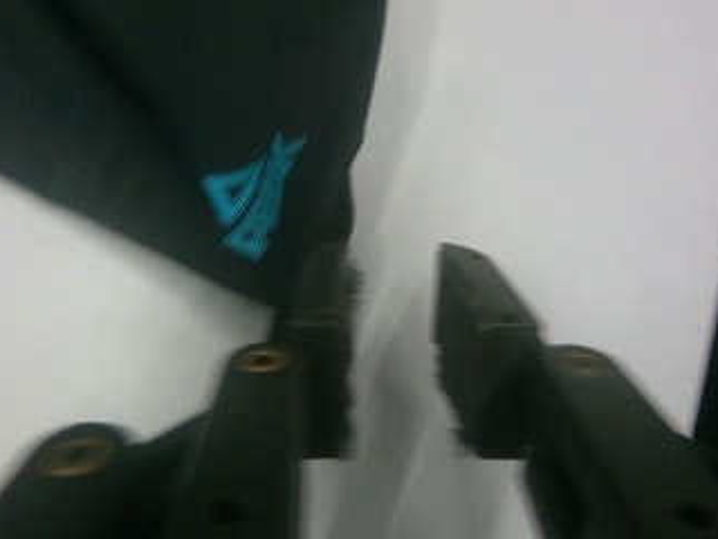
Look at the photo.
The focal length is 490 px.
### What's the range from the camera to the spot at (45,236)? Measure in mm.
It's 146 millimeters away.

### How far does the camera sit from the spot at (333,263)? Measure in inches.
3.7 inches from the camera.

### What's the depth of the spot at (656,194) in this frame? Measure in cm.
Depth: 14.4 centimeters.

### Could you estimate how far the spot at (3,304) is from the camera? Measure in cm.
The depth is 13.8 centimeters.

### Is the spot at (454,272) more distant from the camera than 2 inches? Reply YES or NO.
YES

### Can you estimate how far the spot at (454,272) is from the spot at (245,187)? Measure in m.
Somewhere around 0.062 meters.

